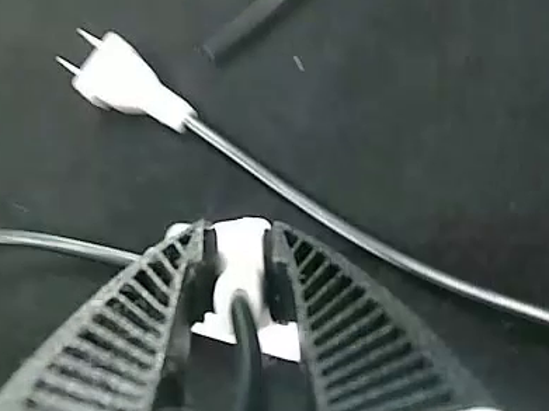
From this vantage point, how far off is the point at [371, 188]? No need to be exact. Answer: 8 in
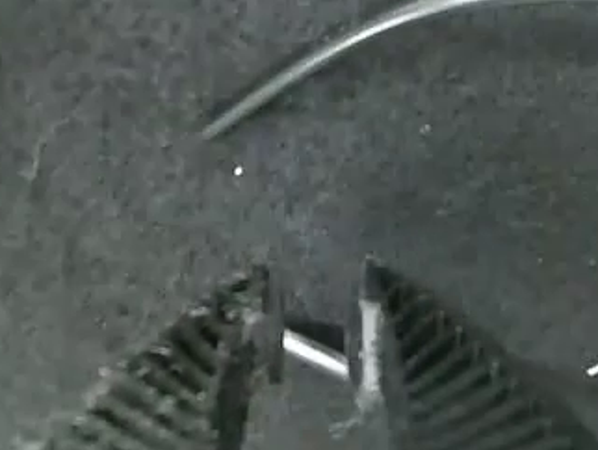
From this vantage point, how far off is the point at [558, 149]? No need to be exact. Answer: 5 in
